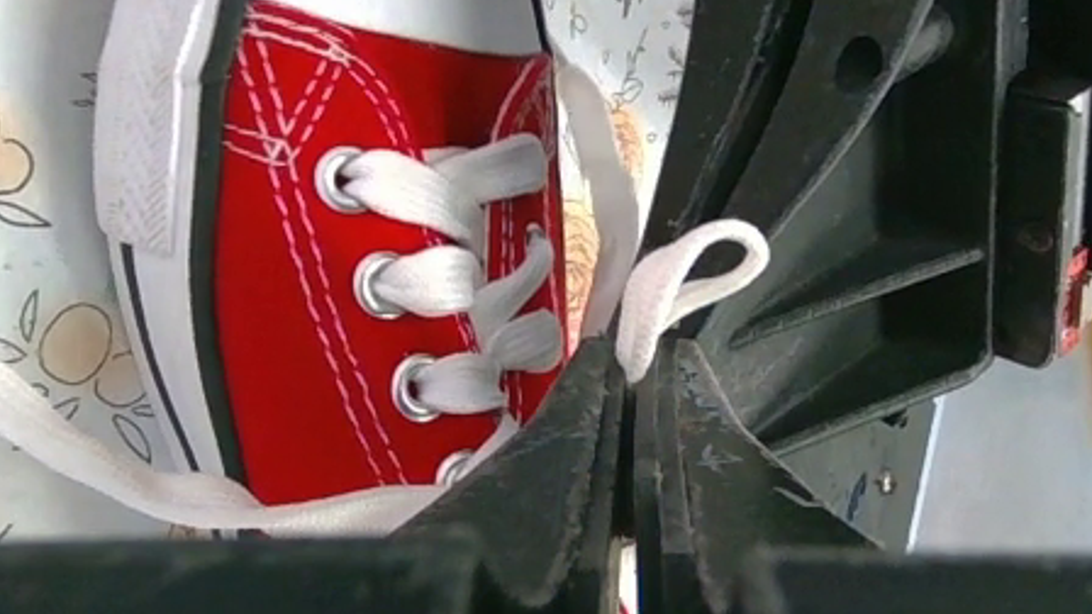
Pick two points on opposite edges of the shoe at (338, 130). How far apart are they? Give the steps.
Actual size ~ 7.3 cm
Edge pixels: (95, 150), (554, 113)
Apparent size = sqrt((554 - 95)**2 + (150 - 113)**2) = 460 px
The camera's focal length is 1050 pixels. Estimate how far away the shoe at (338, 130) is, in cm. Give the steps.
Distance = focal length * actual size / apparent size = 1050 * 7.3 / 460 = 16.7 cm
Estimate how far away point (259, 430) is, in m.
0.151
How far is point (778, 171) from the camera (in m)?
0.157
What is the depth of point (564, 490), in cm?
8.8
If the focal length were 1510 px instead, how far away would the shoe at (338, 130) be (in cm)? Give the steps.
Distance = focal length * actual size / apparent size = 1510 * 7.3 / 460 = 24.0 cm
